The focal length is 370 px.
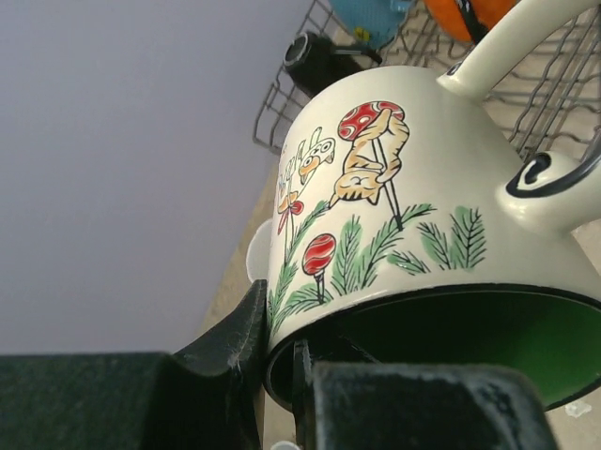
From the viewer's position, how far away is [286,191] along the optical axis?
0.418ft

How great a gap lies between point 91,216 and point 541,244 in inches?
22.30

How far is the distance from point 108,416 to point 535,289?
0.08 m

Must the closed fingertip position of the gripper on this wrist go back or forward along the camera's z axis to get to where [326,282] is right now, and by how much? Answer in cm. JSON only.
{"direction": "back", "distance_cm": 6.0}

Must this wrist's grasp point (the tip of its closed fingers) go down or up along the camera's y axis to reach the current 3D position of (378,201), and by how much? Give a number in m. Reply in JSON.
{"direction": "up", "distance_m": 0.032}

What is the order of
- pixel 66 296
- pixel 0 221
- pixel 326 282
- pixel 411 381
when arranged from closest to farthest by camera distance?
pixel 411 381, pixel 326 282, pixel 0 221, pixel 66 296

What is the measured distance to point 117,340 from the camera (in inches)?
23.71

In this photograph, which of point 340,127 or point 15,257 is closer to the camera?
point 340,127

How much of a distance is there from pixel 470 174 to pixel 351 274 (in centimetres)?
4.3

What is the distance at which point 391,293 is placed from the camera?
0.254 ft

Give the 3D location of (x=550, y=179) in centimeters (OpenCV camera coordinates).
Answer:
(5.6, -1.1, 8.3)

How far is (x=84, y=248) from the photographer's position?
52.7cm

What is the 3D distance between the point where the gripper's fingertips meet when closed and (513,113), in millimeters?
354

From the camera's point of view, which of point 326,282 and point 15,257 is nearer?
point 326,282

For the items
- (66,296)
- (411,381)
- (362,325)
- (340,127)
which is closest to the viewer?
(411,381)

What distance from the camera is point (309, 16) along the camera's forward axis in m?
0.56

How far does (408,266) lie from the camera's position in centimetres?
8.0

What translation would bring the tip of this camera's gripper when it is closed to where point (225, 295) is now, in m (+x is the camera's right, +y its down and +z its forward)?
(-0.133, 0.095, 0.501)

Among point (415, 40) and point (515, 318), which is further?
point (415, 40)

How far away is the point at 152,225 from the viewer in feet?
1.89

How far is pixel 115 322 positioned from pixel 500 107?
0.62 metres

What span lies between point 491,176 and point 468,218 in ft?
0.07

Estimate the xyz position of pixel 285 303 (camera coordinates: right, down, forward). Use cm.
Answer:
(-0.5, 2.0, 9.6)

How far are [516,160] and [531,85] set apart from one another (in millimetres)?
338

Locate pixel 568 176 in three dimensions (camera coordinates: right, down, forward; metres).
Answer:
(0.058, -0.011, 0.079)

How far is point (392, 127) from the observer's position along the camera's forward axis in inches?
4.47

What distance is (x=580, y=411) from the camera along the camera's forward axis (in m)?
0.28
